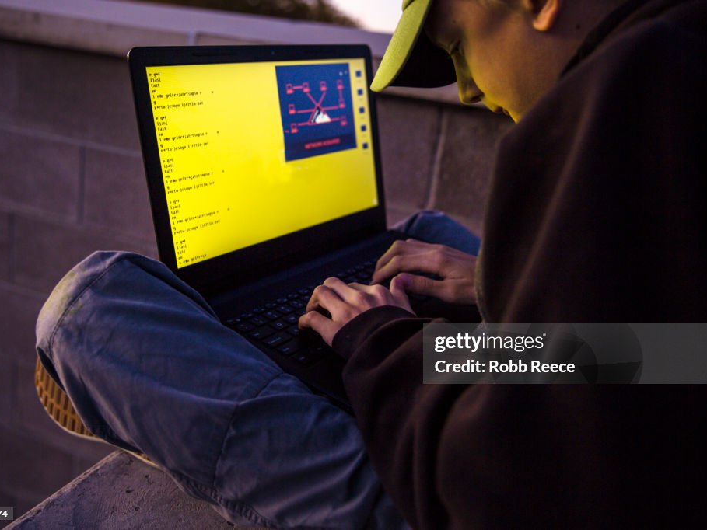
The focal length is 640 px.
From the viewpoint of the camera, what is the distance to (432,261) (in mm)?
965

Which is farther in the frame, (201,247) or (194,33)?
(194,33)

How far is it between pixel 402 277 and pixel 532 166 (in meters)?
0.42

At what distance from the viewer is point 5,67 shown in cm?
189

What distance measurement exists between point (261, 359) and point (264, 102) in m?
0.44

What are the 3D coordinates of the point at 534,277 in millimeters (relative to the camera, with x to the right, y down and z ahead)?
(130, 9, 462)

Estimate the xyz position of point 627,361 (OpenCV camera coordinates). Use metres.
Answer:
(0.20, 0.07, 0.47)

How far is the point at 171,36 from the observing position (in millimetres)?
1676

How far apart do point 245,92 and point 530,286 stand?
595 mm

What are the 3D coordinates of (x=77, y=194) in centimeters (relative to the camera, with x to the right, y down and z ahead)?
(-84, -21, 194)

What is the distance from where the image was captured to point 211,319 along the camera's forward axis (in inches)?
26.9

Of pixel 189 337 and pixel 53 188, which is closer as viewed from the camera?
pixel 189 337

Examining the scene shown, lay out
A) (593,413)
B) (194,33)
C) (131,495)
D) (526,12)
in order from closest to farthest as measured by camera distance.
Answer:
(593,413) < (526,12) < (131,495) < (194,33)

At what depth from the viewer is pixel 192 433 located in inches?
23.6

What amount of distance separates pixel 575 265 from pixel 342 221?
0.72m

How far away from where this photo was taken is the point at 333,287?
0.79m

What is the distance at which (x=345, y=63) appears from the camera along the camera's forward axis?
113 centimetres

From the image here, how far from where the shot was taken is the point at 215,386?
62cm

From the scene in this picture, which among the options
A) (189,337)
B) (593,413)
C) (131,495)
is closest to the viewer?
(593,413)

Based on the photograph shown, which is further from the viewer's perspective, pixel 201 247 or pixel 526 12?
pixel 201 247

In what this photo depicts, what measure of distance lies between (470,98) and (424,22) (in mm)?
128

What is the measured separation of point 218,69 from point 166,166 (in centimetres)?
18

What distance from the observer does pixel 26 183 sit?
1989mm
